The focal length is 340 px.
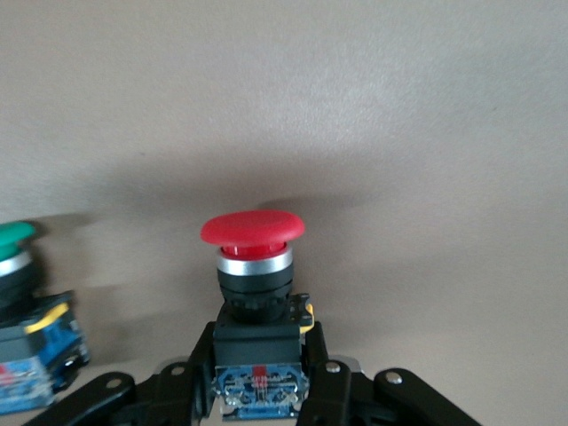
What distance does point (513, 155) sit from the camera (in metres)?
0.154

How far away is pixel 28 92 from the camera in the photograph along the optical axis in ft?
0.481

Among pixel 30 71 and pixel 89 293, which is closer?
pixel 30 71

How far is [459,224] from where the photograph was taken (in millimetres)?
160

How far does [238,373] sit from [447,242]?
0.110 m

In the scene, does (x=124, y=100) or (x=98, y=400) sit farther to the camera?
(x=124, y=100)

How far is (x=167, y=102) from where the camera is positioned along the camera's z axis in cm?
14.8

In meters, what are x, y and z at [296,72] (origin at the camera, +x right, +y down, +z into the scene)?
(0.005, -0.061, 0.146)

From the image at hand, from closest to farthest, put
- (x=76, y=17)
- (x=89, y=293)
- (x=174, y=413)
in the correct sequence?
1. (x=174, y=413)
2. (x=76, y=17)
3. (x=89, y=293)

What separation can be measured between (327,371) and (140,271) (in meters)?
0.100

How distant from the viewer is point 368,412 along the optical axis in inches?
4.09

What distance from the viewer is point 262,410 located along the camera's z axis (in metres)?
0.133

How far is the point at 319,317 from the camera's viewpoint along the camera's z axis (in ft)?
0.552

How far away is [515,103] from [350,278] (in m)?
0.107

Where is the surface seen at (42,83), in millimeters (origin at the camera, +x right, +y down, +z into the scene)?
(-105, -56, 146)

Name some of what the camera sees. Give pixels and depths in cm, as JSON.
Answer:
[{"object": "red cap", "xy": [252, 228], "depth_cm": 12.4}]

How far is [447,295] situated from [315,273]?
0.217 ft

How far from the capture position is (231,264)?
0.124m
